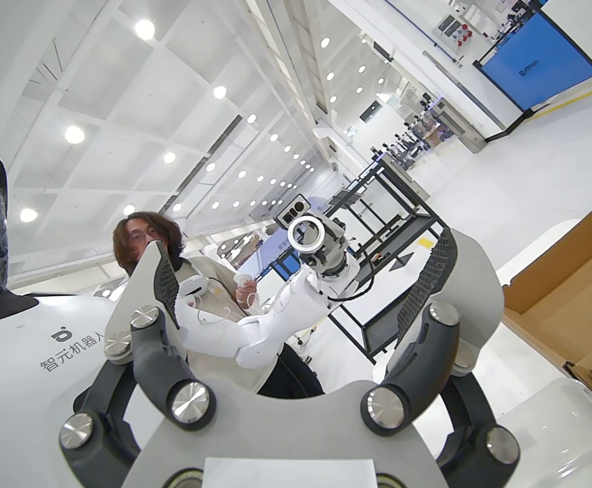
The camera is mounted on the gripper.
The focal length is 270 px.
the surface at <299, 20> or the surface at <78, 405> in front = the surface at <78, 405>
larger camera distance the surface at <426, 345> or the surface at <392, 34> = the surface at <392, 34>
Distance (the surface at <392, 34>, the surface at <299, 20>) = 1.67 metres
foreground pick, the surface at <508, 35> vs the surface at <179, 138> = the surface at <508, 35>
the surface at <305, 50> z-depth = 4.54 metres
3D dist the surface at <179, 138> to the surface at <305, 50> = 2.72 metres
